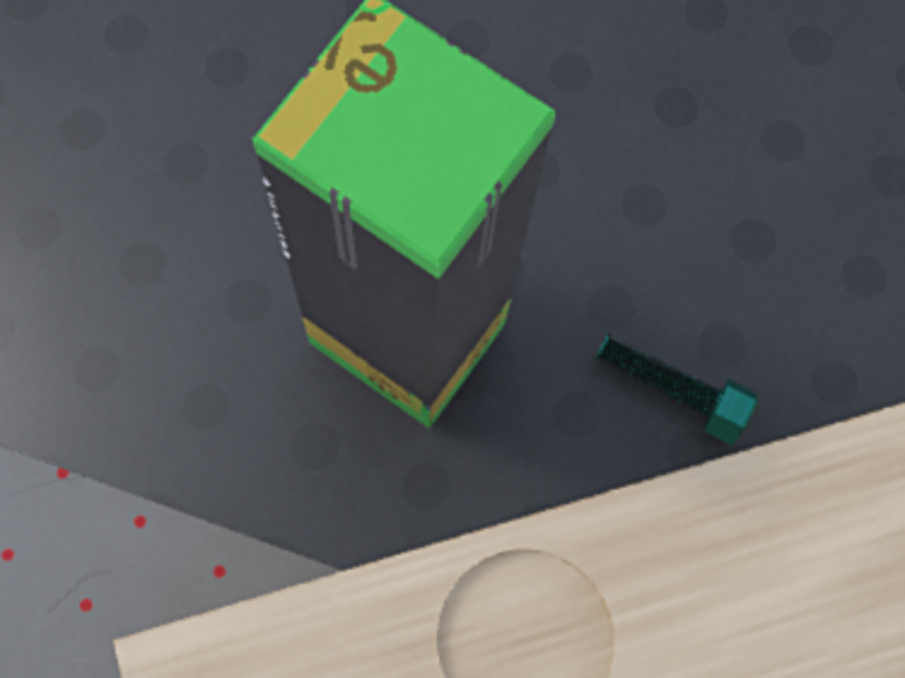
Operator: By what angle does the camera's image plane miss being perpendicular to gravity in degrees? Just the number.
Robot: 14
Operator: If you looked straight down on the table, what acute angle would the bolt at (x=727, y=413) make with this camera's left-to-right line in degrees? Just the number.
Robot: 28
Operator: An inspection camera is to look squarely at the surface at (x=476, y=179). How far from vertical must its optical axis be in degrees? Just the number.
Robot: 0
